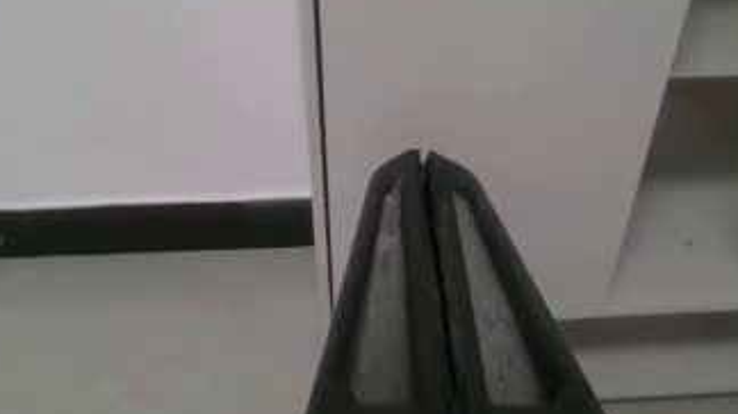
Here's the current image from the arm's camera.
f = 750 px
Q1. Please report the distance between the lens and point (181, 105).
A1. 56.3 centimeters

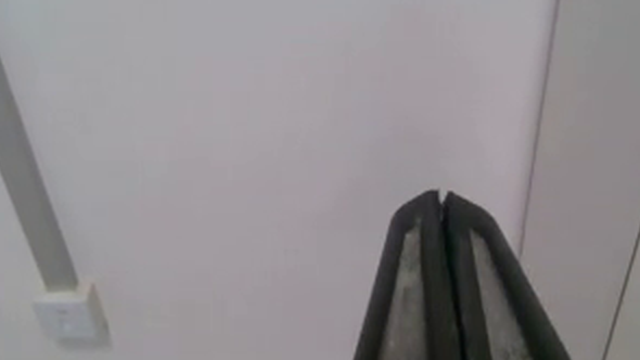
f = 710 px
Q2. Please report the distance between the lens and point (105, 126).
A2. 55.3 centimeters

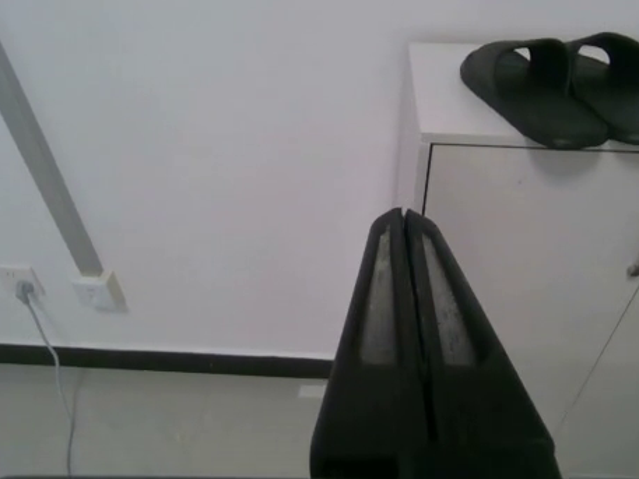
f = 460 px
Q3. Please report the distance between the lens and point (341, 219).
A3. 55.1 centimeters

